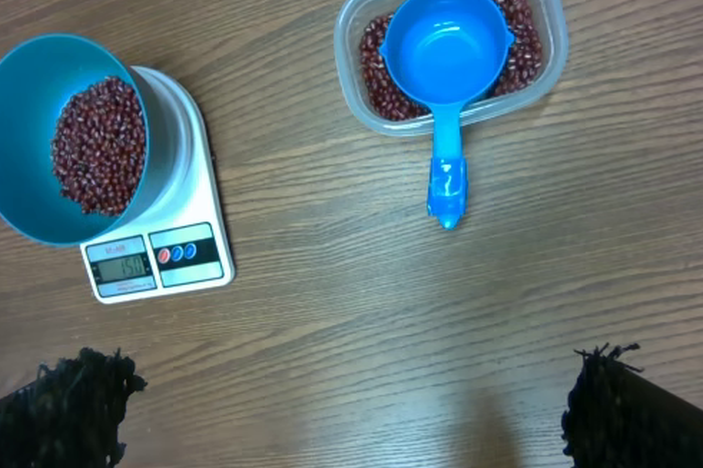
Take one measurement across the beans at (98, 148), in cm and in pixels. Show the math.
Physical size ≈ 11.7 cm
Endpoints: (98, 82), (98, 212)
Size in the image = 212 - 82 = 130 px
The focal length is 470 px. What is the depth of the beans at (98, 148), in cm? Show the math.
Distance from the camera = focal length × physical size / size in the image = 470 × 11.7 / 130 = 42.3 cm
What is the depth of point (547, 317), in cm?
39.1
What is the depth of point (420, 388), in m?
0.42
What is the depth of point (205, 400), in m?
0.46
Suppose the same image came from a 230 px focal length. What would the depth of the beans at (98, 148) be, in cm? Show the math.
Distance from the camera = focal length × physical size / size in the image = 230 × 11.7 / 130 = 20.7 cm
